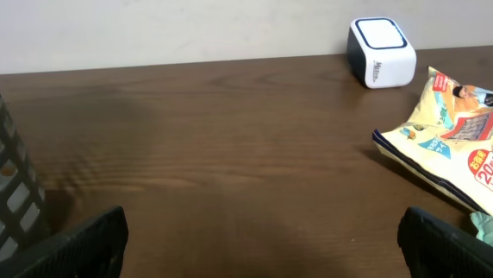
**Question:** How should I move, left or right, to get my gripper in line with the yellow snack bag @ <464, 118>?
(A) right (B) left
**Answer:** (A) right

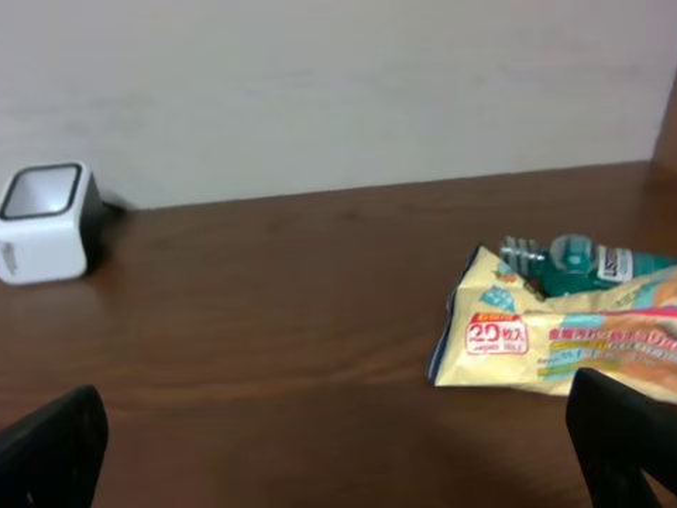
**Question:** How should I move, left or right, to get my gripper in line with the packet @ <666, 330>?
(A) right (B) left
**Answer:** (A) right

